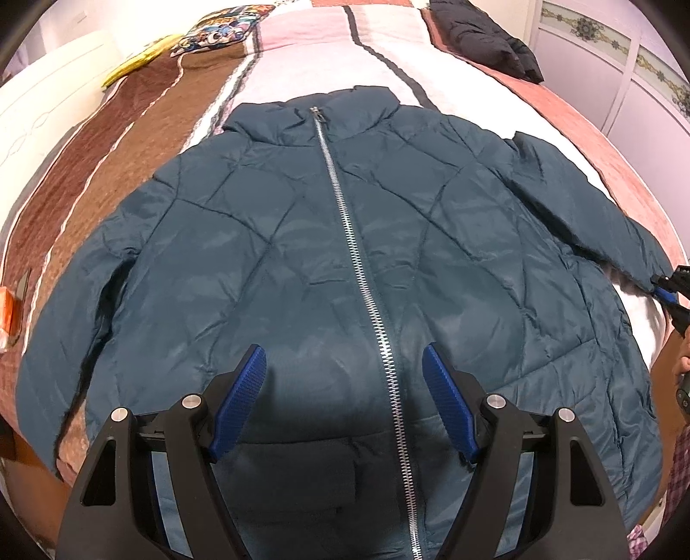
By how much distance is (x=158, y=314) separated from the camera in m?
0.168

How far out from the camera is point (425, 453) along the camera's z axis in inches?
5.37

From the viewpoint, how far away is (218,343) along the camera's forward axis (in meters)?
0.161

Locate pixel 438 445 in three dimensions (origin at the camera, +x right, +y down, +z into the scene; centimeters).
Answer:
(6.1, 10.4, 13.7)

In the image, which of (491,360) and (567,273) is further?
(567,273)

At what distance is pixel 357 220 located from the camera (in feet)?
0.719

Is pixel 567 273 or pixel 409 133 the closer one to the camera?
pixel 567 273

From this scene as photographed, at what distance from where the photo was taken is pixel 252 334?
0.542 feet

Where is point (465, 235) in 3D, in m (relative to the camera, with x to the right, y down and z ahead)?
(0.105, -0.039, 0.205)

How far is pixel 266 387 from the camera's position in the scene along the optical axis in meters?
0.149

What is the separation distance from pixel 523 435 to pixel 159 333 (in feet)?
0.718

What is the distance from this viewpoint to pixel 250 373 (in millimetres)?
99

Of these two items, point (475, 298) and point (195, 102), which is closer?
point (475, 298)

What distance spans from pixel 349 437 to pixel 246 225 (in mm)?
185

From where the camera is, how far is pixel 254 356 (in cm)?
10.7

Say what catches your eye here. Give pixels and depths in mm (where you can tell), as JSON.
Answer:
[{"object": "striped blanket", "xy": [142, 125], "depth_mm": 423}, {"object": "silver zipper", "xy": [357, 258], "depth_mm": 201}, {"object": "colourful pillow", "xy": [215, 32]}, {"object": "dark teal quilted jacket", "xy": [327, 258], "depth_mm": 200}, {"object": "black garment", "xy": [482, 38]}]

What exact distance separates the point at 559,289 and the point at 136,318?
1.184 ft

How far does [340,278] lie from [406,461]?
0.440ft
